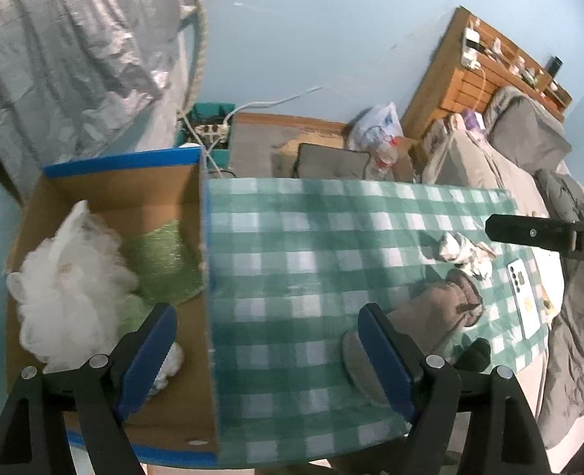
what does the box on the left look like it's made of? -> brown cardboard
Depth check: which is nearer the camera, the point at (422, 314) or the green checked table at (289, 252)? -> The point at (422, 314)
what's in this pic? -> A robot or hand-held gripper's view of a table with a green and white checked cover, with an open box holding white and green mesh-like items on the left and a few soft items on the right.
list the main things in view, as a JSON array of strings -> ["open box with blue edges", "white mesh-like bundle", "green mesh-like item", "green and white checked tablecloth", "brown soft item", "small crumpled white item", "black gripper fingers", "white cable", "clear plastic bag", "wooden furniture", "silvery sheet"]
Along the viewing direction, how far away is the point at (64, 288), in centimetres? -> 18.0 cm
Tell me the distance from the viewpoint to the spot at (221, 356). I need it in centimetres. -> 28.4 cm
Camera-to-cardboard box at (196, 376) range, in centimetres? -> 26.4 cm
